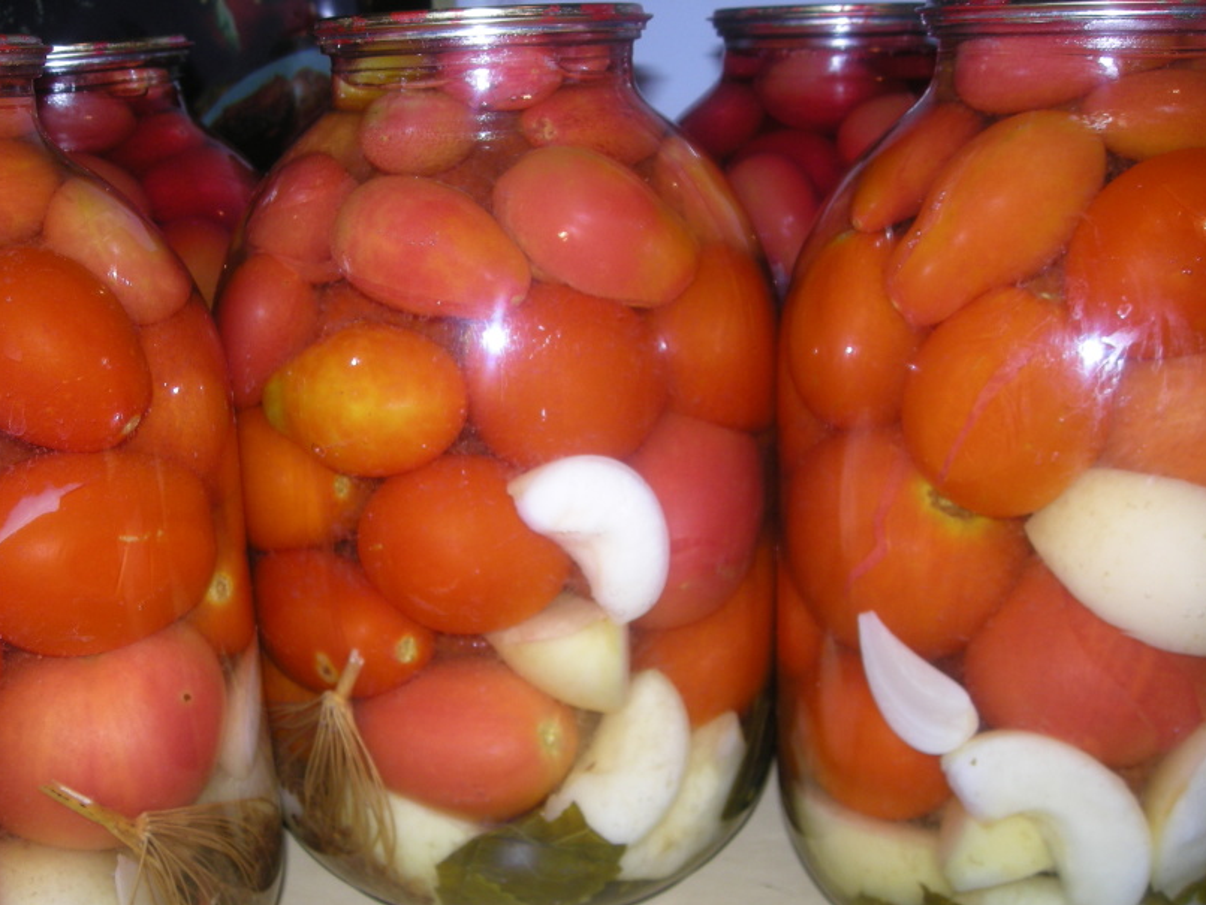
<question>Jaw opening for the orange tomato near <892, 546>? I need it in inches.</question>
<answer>2.7 in</answer>
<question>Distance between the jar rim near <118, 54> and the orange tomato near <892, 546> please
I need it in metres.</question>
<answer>0.331 m</answer>
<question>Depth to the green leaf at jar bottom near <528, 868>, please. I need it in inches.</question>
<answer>21.9 in</answer>
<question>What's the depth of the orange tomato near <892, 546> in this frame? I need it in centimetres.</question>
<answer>52.2 cm</answer>
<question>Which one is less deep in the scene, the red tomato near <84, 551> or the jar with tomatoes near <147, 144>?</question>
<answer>The red tomato</answer>
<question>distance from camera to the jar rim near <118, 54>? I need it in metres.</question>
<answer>0.646 m</answer>
